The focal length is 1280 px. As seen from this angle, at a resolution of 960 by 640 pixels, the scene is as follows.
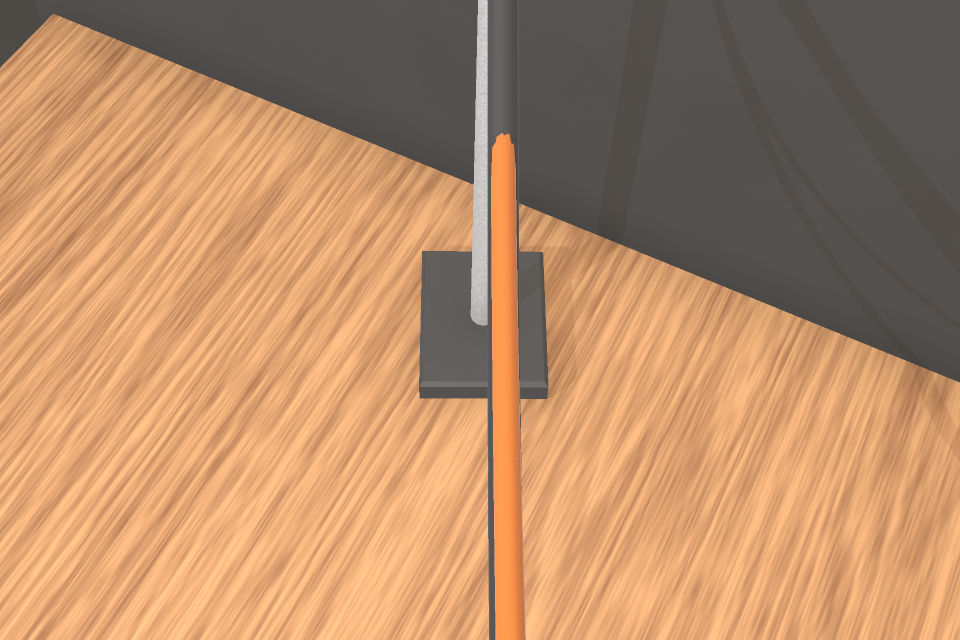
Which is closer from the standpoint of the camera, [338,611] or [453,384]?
[338,611]

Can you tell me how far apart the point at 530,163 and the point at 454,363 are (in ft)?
0.38

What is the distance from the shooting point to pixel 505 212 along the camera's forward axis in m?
0.36

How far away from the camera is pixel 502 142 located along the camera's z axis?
367 mm

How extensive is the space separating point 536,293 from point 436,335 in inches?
2.16

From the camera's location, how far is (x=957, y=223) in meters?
0.54

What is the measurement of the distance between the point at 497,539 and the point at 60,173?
45.2 centimetres

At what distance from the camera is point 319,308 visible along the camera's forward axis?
2.101ft

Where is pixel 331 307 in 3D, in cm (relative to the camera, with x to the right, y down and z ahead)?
(-7.5, -0.6, 64.1)

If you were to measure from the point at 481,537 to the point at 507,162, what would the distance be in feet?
0.83

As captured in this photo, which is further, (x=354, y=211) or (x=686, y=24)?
(x=354, y=211)

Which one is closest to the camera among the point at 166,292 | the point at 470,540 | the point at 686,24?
the point at 686,24

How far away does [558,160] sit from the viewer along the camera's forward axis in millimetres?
636

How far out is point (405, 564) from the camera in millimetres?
568

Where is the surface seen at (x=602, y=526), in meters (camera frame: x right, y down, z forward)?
(0.056, 0.094, 0.579)

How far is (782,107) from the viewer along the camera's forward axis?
539 millimetres

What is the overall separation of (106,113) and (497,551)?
0.48m

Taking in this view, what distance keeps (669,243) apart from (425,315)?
5.12 inches

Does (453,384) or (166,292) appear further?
(166,292)

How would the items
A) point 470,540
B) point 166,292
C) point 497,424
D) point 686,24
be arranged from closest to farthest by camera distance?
point 497,424 < point 686,24 < point 470,540 < point 166,292

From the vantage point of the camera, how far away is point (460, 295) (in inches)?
24.73

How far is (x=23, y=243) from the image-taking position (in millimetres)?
659

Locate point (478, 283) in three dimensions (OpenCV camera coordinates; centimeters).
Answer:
(-0.1, -1.7, 59.0)
